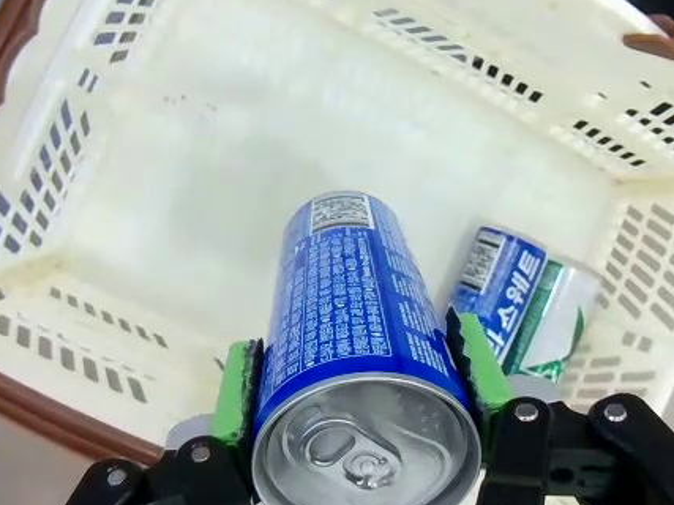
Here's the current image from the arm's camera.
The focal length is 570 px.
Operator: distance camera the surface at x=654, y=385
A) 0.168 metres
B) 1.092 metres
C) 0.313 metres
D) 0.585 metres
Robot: C
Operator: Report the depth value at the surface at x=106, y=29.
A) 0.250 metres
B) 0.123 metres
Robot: A
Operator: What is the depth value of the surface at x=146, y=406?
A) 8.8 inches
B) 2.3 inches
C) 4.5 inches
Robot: A
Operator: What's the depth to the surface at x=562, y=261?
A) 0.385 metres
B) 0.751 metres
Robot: A
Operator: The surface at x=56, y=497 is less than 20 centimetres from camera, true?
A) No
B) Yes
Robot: A
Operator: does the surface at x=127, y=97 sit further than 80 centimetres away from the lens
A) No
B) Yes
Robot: A
